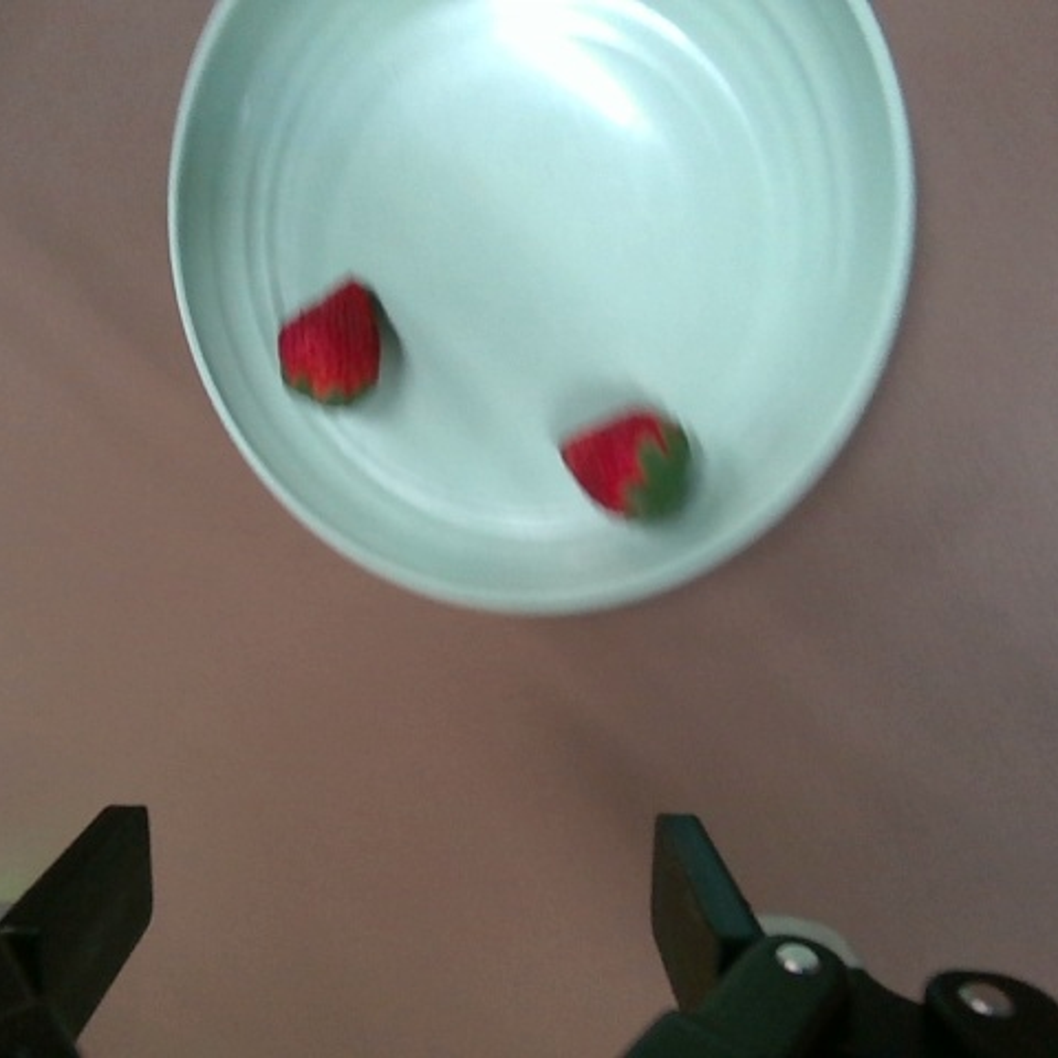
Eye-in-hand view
Operator: Does the red strawberry at (329,342) fit in 0.6in of space side to side?
Robot: No.
Operator: How far away from the viewer does the red strawberry at (329,342) sit? Tell me briefly.
Robot: 9.9in.
